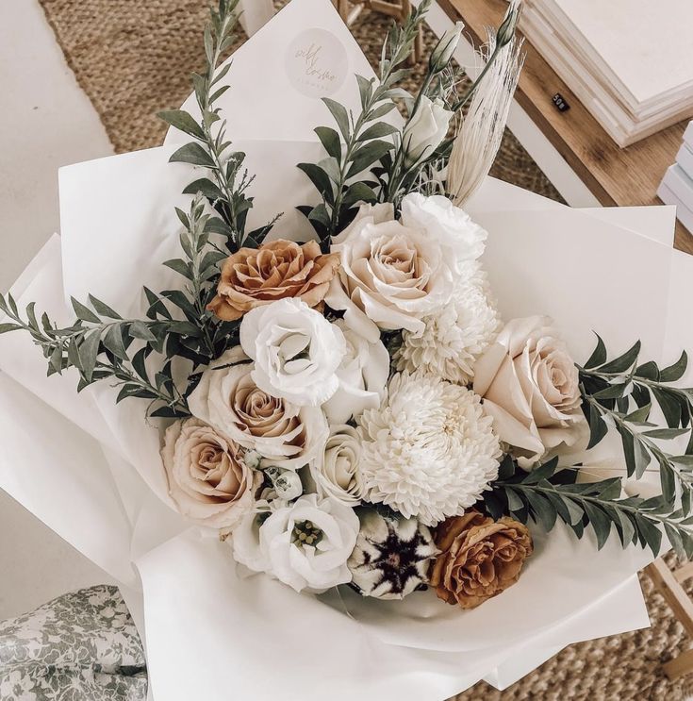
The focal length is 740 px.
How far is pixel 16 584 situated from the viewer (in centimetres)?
131

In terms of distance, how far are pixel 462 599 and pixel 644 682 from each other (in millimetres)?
885

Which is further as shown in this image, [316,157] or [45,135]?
[45,135]

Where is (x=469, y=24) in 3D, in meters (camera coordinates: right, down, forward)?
(0.18, -0.47, 1.06)

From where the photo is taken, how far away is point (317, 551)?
0.52 m

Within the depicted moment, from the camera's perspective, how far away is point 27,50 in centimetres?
166

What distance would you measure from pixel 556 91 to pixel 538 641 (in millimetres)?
769

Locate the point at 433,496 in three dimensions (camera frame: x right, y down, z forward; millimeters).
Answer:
(59, 100, 503)

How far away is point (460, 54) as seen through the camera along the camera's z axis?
1.21 m

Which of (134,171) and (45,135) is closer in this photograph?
(134,171)

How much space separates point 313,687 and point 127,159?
397mm

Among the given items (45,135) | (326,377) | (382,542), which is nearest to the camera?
(326,377)

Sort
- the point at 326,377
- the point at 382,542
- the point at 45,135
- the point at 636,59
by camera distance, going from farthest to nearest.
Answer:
the point at 45,135 → the point at 636,59 → the point at 382,542 → the point at 326,377

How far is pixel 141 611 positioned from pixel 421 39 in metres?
1.28

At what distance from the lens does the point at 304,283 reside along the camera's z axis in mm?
494

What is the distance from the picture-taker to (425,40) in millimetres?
1586

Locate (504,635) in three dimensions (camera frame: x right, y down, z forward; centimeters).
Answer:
(11, 20, 51)

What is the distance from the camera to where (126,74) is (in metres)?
1.60

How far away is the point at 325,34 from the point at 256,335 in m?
0.29

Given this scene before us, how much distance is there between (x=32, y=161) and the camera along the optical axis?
1.58 metres

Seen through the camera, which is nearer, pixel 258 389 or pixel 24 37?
pixel 258 389

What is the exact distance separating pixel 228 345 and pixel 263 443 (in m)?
0.11

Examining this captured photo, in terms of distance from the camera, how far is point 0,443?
562 mm
